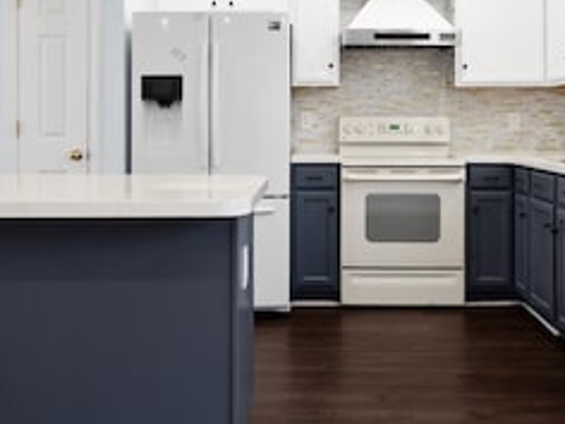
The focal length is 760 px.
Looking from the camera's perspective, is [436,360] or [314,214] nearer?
[436,360]

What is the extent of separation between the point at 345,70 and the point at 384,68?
0.27 meters

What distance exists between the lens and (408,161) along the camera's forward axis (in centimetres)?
469

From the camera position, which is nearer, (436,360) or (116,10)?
(436,360)

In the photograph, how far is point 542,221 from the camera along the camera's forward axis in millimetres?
4138

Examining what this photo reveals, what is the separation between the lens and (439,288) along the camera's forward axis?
4.73 meters

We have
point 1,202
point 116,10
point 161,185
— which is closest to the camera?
point 1,202

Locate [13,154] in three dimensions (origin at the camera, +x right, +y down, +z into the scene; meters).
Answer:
(-1.61, -0.36, 4.68)

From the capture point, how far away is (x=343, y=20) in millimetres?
5272

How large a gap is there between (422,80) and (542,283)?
1.75m

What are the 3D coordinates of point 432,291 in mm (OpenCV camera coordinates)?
(924, 467, 4730)

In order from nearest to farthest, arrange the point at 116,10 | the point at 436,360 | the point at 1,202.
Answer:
1. the point at 1,202
2. the point at 436,360
3. the point at 116,10

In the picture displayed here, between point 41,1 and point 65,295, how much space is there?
2.91 meters

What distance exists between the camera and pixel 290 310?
476cm

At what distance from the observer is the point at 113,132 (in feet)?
15.3

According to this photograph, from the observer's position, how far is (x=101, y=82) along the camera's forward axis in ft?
15.2

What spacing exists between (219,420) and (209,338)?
0.23 m

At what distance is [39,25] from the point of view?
4609 mm

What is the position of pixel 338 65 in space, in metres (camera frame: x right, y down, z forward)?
(0.39, -1.01, 5.11)

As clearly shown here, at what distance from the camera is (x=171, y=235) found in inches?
86.7

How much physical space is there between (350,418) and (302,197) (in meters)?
1.95

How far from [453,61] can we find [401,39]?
59 cm
